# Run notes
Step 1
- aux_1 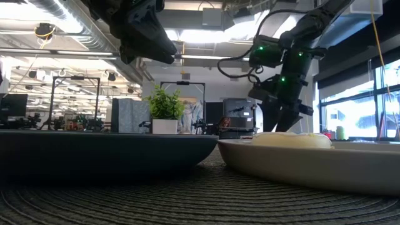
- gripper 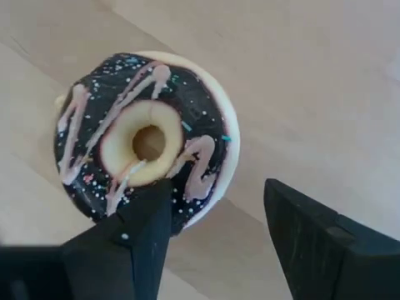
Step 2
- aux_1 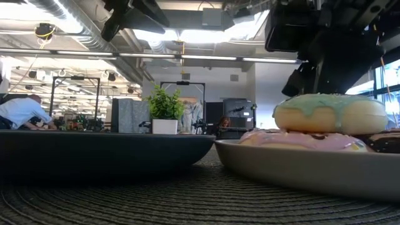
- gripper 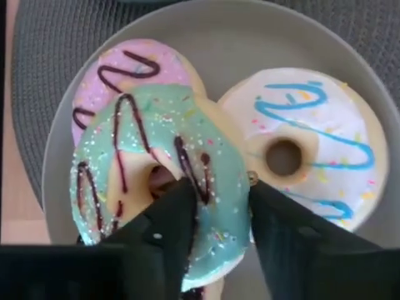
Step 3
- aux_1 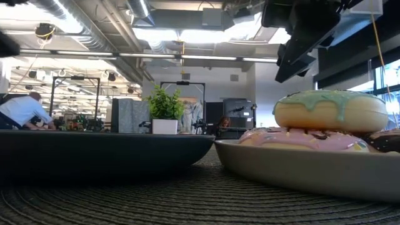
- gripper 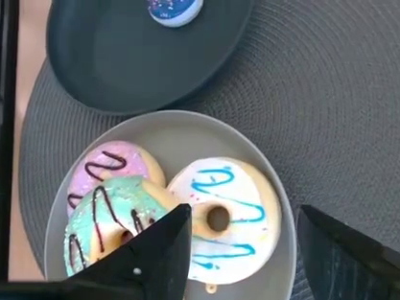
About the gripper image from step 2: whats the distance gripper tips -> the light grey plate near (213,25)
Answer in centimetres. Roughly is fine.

Straight-line range from the fingertips to the light grey plate near (213,25): 10 cm.

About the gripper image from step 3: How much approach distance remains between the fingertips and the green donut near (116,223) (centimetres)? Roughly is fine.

The remaining forward travel before the fingers are even with the green donut near (116,223) is 7 cm.

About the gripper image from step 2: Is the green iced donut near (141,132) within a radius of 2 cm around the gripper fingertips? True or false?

False

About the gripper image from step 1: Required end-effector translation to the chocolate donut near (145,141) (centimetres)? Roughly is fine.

Your fingertips get to the chocolate donut near (145,141) if you move the hand 3 cm to the left, 1 cm up and 2 cm forward.

